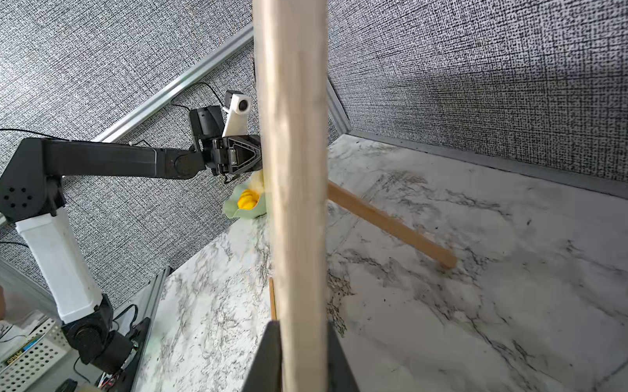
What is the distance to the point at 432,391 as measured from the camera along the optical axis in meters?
0.254

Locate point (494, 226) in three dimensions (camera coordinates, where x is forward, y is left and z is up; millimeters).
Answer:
(346, -231, -35)

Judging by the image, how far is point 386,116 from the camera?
2.076ft

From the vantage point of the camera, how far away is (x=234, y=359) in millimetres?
417

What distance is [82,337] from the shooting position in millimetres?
488

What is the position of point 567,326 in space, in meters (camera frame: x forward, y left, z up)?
(0.238, -0.219, -0.105)

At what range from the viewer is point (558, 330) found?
0.783 ft

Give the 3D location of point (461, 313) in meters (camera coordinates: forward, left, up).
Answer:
(0.290, -0.158, -0.117)

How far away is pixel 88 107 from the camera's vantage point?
697 mm

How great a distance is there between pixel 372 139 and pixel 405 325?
52.6 centimetres

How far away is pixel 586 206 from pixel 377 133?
0.461 m

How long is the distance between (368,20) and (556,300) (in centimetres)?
48.0

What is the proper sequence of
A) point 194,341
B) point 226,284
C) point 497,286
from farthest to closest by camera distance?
point 226,284, point 194,341, point 497,286

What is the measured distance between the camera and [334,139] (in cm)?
85.7

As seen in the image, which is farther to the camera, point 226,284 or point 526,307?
point 226,284

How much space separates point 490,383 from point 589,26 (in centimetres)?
30.7

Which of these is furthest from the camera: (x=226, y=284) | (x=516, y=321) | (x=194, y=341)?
(x=226, y=284)

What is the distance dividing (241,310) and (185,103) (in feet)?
1.900

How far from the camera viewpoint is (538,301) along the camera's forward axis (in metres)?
0.262

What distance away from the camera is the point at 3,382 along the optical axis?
29.48 inches

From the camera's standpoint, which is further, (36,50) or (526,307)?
(36,50)

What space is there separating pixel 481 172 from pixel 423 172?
10.3 cm
